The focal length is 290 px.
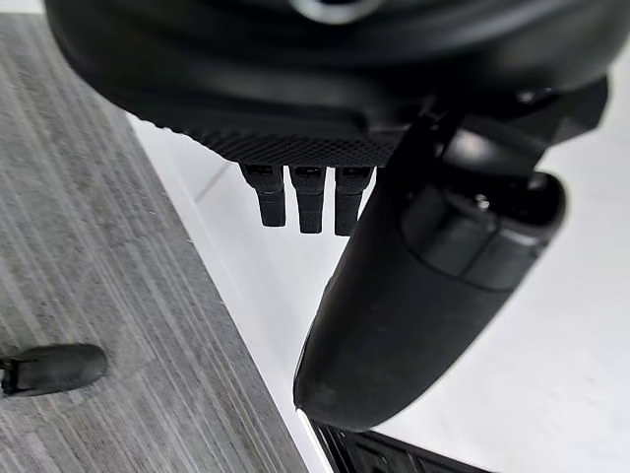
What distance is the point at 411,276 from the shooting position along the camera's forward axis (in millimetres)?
43

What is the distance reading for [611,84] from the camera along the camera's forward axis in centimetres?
12.9

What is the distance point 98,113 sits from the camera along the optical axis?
56.1 cm

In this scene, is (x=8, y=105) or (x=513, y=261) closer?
(x=513, y=261)

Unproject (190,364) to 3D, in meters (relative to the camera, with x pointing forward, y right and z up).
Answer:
(0.574, -0.272, -0.222)

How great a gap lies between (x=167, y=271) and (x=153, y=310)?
0.079m

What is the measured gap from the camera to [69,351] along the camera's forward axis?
0.467 m

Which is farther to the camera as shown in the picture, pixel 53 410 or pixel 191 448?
pixel 191 448

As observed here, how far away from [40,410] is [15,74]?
561 mm

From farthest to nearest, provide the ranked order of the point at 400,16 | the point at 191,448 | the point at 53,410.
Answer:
the point at 191,448 > the point at 53,410 > the point at 400,16

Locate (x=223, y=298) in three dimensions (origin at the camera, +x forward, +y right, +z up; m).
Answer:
(0.625, -0.225, -0.101)

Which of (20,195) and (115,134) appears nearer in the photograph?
(20,195)

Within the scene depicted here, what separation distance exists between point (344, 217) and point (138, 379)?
22.07 inches

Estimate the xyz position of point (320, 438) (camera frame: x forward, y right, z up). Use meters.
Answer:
(0.560, -0.017, -0.358)

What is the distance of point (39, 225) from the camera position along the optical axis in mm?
477

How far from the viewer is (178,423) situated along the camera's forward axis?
542mm

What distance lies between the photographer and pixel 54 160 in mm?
505

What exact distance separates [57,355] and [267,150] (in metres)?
0.592

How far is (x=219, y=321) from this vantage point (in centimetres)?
62.3

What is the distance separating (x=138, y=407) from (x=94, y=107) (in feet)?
1.838

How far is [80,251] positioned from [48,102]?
0.274 metres

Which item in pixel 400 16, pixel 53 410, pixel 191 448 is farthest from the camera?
pixel 191 448

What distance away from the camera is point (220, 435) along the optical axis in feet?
1.911
